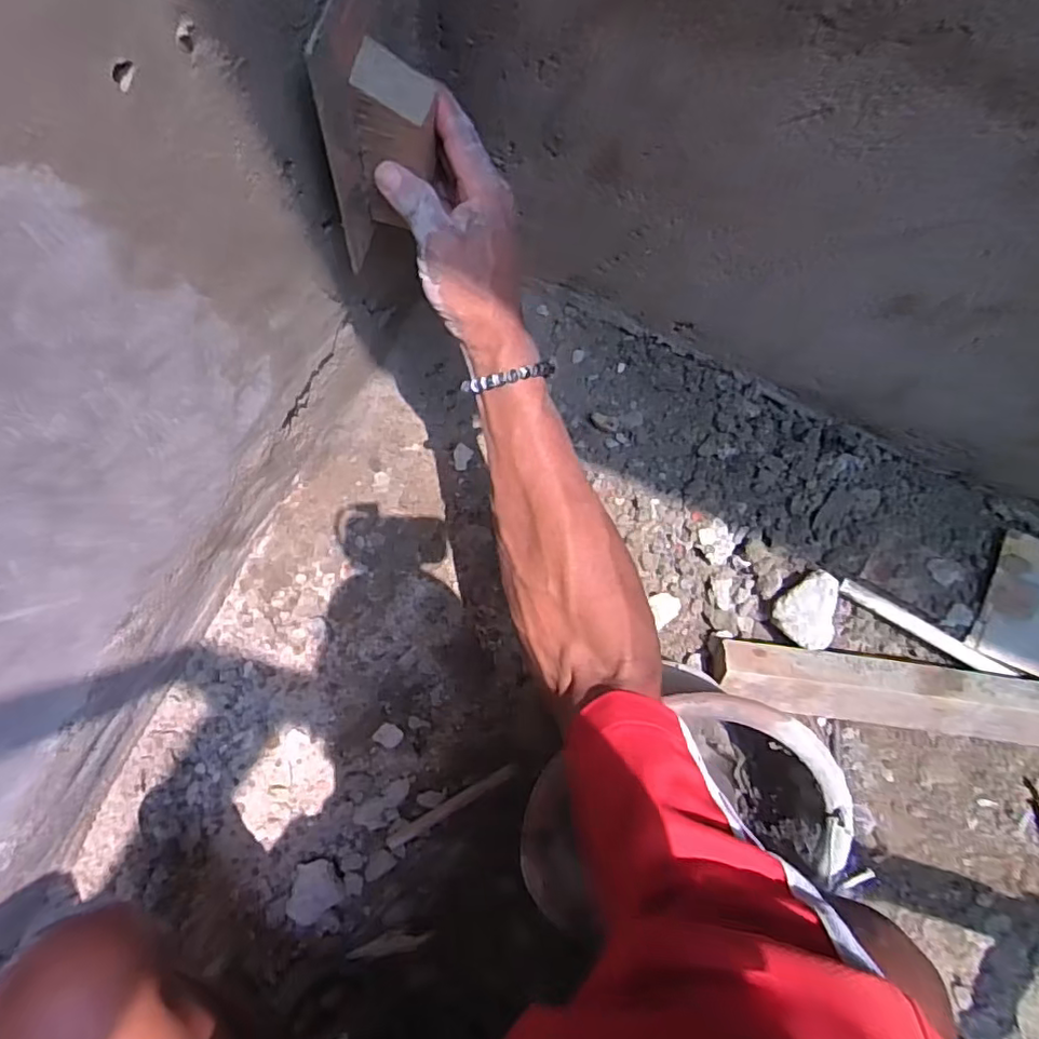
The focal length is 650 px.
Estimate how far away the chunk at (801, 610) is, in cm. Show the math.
Edge pixels: (811, 571), (811, 651)
Actual size ≈ 8.0 cm
Size in the image = 651 − 571 = 80 px
Distance = focal length × actual size ÷ size in the image = 650 × 8.0 ÷ 80 = 65.0 cm
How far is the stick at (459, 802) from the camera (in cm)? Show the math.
Edge pixels: (386, 846), (517, 767)
Actual size ≈ 15.3 cm
Size in the image = √((517 − 386)² + (846 − 767)²) = 153 px
Distance = focal length × actual size ÷ size in the image = 650 × 15.3 ÷ 153 = 65.0 cm
